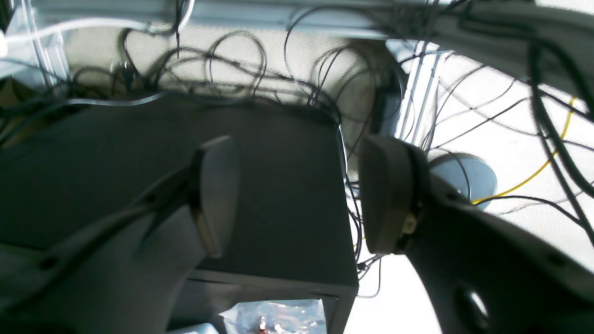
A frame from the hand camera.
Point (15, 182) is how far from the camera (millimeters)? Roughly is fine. The z-distance from the camera to point (15, 182) is 326 millimetres.
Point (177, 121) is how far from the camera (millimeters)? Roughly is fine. The z-distance from the camera to point (177, 121) is 500 millimetres.
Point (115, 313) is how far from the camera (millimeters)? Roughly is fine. The z-distance from the camera to point (115, 313) is 64 millimetres.
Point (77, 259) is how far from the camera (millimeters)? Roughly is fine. The z-distance from the camera to point (77, 259) is 58 millimetres.
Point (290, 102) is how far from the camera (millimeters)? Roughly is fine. The z-distance from the camera to point (290, 102) is 639 millimetres.
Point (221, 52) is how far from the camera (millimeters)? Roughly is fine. The z-distance from the camera to point (221, 52) is 604 millimetres.
